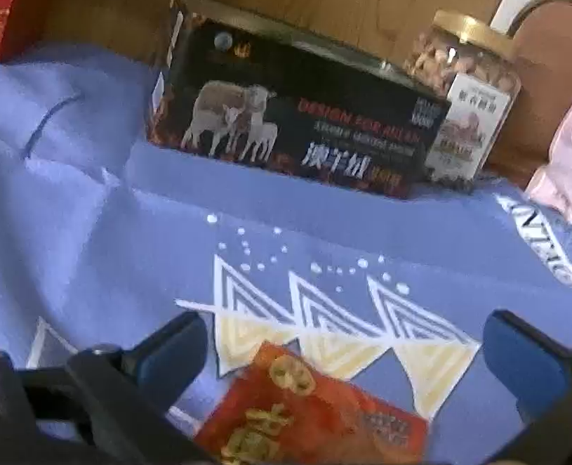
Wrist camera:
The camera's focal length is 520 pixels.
1. What's the z-distance of the printed triangles at pixel x=326, y=318 from the camera?
228 mm.
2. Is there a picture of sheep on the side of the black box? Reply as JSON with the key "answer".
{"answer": "yes"}
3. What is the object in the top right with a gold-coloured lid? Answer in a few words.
A clear jar of nut-like pieces
4. which is nearer, the black box at pixel x=297, y=122 or the nut jar at pixel x=469, y=102
The black box.
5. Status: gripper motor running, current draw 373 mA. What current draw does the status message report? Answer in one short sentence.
The reported current draw is 373 mA.
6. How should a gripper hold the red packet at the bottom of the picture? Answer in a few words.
Gently, without crushing it
7. How far into the scene is the red snack packet at pixel x=318, y=425, counting from the camera?
164 mm.
